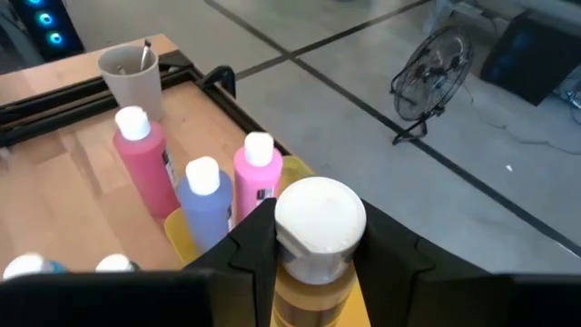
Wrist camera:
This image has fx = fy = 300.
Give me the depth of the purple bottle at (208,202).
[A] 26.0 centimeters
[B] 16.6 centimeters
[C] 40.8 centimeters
[A]
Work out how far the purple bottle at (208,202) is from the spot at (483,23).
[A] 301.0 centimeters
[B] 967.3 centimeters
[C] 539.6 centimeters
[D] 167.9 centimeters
[A]
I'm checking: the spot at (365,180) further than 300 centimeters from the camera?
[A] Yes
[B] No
[B]
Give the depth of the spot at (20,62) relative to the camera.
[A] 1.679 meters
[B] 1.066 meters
[A]
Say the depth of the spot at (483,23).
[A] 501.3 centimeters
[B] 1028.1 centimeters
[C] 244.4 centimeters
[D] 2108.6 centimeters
[C]
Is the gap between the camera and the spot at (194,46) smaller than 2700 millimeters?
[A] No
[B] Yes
[B]
